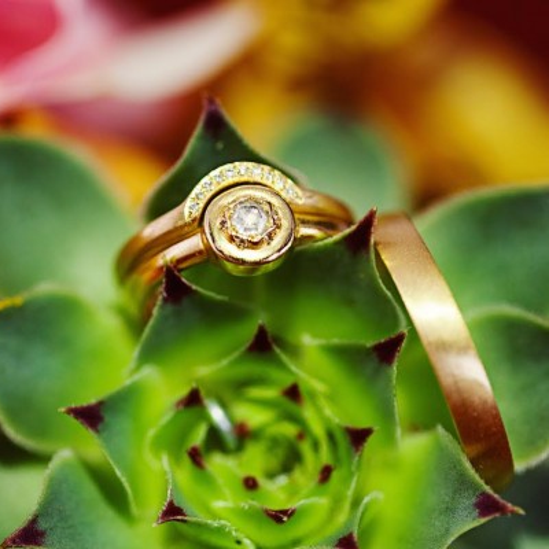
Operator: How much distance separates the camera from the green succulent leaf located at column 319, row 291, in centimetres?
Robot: 11.6 centimetres
